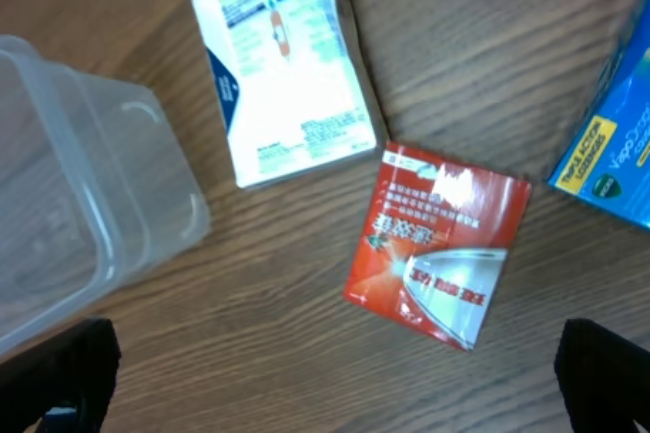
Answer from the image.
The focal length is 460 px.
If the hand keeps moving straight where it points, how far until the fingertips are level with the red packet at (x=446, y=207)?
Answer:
The red packet at (x=446, y=207) is 12.4 cm ahead.
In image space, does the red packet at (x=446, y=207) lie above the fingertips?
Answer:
Yes.
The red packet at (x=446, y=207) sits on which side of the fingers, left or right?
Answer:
Easy: right.
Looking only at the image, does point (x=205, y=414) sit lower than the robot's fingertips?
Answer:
Yes.
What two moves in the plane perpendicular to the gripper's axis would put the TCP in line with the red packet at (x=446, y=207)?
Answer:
It's 5.5 cm right and 3.5 cm down.
